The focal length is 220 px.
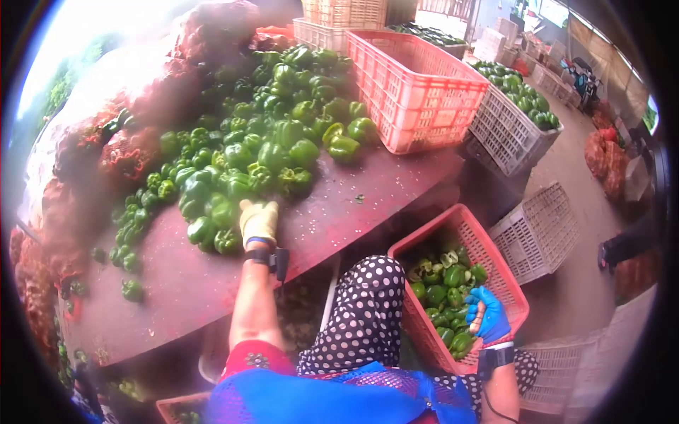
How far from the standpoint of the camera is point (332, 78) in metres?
0.714

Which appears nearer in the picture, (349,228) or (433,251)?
(349,228)

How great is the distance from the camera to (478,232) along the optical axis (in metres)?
0.632

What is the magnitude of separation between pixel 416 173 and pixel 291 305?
25.23 inches

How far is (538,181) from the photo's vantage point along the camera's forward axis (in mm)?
1100

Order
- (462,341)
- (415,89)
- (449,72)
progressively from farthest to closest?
(449,72)
(462,341)
(415,89)

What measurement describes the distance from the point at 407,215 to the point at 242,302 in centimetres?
75.8

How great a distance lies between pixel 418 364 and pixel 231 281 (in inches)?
29.08

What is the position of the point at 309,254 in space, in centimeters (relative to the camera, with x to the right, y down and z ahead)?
(-7.0, 14.0, 53.1)

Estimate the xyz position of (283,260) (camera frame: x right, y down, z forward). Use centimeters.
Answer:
(-11.5, 13.0, 44.0)

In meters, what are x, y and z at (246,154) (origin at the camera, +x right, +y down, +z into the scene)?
(-0.289, -0.140, 0.638)

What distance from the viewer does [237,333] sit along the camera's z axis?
0.266 meters

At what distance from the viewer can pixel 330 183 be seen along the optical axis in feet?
2.125

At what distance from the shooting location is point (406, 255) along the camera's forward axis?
29.02 inches

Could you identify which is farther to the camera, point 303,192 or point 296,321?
point 296,321

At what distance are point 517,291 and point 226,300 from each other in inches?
35.35

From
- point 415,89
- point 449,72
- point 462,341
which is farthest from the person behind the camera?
point 449,72

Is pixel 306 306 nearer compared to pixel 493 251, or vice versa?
pixel 493 251

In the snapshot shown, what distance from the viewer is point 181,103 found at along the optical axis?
680 mm

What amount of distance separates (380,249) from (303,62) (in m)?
0.774

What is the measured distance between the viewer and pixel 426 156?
0.686 meters

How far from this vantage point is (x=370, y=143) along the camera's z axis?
685mm

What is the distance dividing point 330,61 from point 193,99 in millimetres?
605
